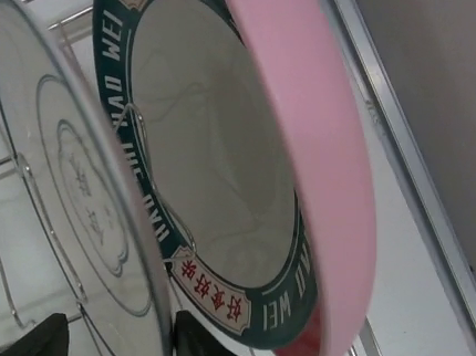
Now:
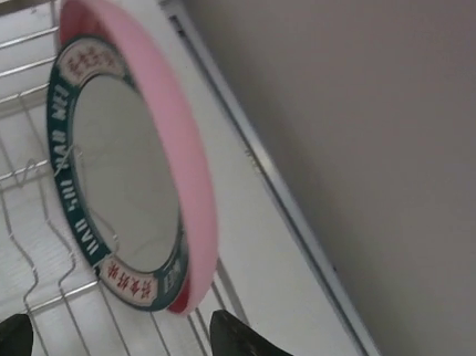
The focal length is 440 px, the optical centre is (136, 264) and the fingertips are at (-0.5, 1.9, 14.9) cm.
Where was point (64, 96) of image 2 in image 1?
[117, 26]
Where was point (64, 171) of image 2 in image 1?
[124, 130]
